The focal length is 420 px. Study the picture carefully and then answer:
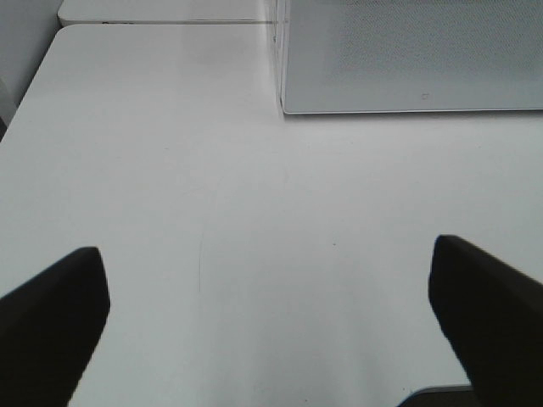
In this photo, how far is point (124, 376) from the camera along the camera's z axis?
1.068ft

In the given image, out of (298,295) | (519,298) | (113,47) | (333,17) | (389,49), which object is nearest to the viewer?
(519,298)

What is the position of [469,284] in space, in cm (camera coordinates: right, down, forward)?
(4.9, 2.4, 10.4)

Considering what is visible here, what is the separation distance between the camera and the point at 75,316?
0.10 meters

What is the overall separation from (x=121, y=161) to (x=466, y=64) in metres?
0.40

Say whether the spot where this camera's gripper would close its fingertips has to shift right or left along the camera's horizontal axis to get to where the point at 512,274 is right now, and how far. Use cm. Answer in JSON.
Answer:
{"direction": "right", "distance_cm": 5.5}

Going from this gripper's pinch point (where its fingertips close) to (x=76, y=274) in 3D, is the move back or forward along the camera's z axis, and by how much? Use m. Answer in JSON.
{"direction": "back", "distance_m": 0.019}

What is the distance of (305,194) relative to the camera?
44.4cm

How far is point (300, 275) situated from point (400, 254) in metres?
0.10

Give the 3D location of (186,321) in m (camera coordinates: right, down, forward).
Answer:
(-0.070, 0.115, 0.354)

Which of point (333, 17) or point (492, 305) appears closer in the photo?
point (492, 305)

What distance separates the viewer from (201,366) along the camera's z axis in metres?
0.33

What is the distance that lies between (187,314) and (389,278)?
18.3 cm

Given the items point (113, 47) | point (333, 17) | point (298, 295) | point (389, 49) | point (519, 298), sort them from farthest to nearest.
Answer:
1. point (113, 47)
2. point (389, 49)
3. point (333, 17)
4. point (298, 295)
5. point (519, 298)

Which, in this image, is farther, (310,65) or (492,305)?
(310,65)

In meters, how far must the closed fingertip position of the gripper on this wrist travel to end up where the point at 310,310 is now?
0.26

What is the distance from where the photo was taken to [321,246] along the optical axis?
1.323ft

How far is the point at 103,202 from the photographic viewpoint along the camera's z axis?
43.5 cm

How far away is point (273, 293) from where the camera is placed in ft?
1.22

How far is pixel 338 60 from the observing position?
1.488 feet

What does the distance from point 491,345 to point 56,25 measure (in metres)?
0.74

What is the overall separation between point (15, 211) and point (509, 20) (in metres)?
0.54

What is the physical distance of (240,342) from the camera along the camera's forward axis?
34.3 cm

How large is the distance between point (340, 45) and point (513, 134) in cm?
24.3

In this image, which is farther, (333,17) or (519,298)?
(333,17)

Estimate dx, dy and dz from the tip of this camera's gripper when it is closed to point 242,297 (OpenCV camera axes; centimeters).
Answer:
(-2.4, 6.7, 24.8)

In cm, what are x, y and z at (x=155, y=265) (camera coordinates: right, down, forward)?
(-10.5, 7.5, 38.8)
